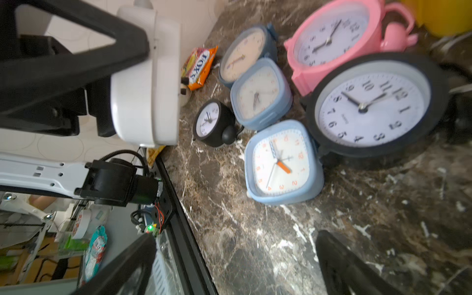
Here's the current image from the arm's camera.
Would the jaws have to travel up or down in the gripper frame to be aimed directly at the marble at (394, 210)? Move down.
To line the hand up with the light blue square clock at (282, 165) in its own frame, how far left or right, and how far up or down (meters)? Go 0.057 meters right and 0.021 meters down.
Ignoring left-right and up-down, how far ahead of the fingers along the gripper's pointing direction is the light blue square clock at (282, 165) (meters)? Roughly 0.108 meters.
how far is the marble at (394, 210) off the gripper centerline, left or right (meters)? 0.142 meters right or so.
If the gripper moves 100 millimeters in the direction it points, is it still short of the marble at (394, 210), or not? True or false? false
